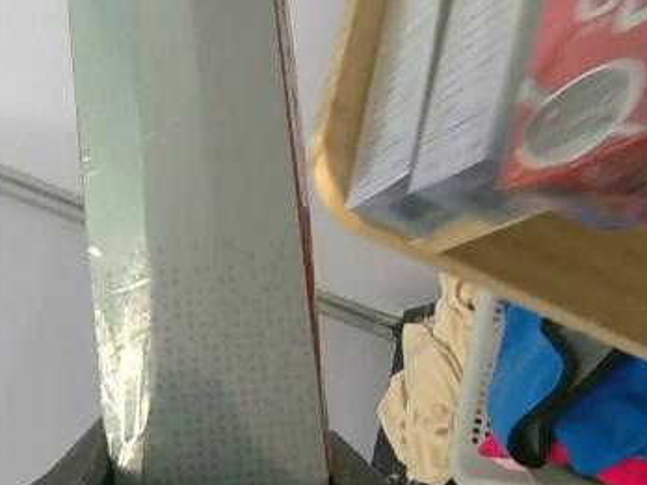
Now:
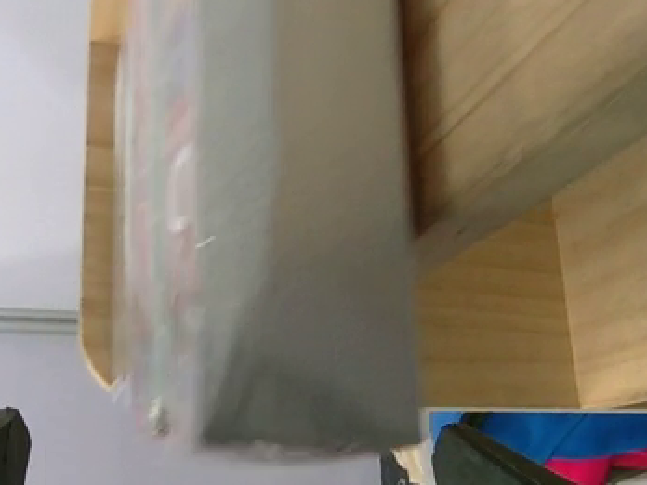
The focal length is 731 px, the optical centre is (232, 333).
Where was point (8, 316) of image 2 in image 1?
[56, 195]
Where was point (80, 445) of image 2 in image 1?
[88, 346]
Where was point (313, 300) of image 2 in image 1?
out of view
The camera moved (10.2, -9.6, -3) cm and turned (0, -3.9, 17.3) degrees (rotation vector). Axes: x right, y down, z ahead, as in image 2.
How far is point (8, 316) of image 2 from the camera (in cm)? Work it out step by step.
Same point in image 1: (56, 195)
Lens distortion: small
With the camera's turn undone = (56, 195) rotated by (0, 3.9, -17.3) degrees = (75, 247)
Shift in y = 247 - 316 = -69 px
Pixels from centre = 247 - 333 = -86 px
Depth = (focal length * move down - pixels from centre * move ahead) / shift = (731 * (-9.6) - (-86) * (-3)) / (-69) = (-7017.6 - 258) / (-69) = -7275.6 / (-69) = 105.4 cm
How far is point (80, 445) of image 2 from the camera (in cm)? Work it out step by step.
Same point in image 1: (88, 346)
Lens distortion: small
With the camera's turn undone = (88, 346) rotated by (0, 3.9, -17.3) degrees = (149, 380)
Shift in x = 149 - 80 = 69 px
Pixels from centre = 149 - 232 = -83 px
Depth = (focal length * move right - pixels from centre * move ahead) / shift = (731 * 10.2 - (-83) * (-3)) / 69 = (7456.2 - 249) / 69 = 7207.2 / 69 = 104.5 cm
